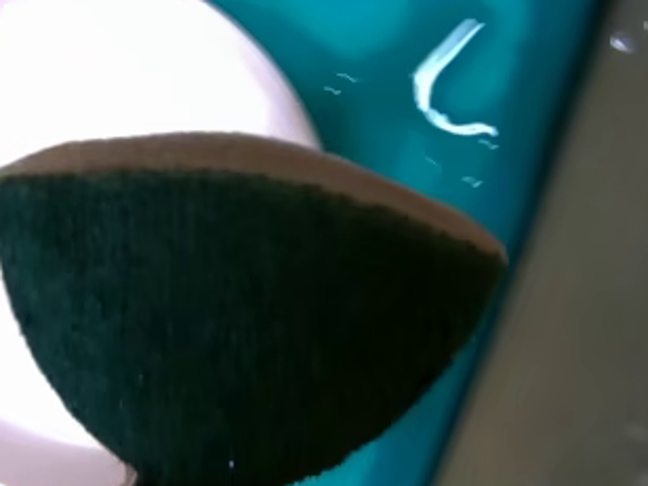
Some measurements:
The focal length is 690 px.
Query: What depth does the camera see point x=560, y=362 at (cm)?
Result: Around 23.3 centimeters.
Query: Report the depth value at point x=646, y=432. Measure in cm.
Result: Close to 23.5 centimeters.
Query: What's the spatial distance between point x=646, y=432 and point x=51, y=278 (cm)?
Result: About 21.5 centimeters.
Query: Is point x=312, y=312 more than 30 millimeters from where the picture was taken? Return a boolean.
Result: True
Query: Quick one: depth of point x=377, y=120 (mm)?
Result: Approximately 223 millimeters.
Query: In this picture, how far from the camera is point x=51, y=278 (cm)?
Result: Its depth is about 7.4 centimeters.
